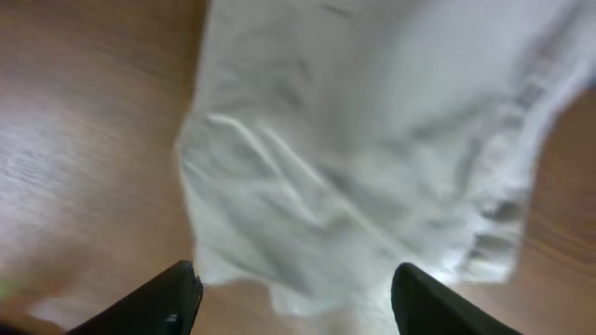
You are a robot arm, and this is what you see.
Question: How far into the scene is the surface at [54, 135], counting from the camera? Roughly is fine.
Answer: 25 cm

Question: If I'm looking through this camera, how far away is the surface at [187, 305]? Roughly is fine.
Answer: 9 cm

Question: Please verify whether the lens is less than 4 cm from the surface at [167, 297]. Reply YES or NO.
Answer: NO

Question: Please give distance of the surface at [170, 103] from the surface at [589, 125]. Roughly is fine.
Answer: 33 cm

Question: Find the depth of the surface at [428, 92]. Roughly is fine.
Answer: 23 cm

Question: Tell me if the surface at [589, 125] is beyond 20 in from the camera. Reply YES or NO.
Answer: NO

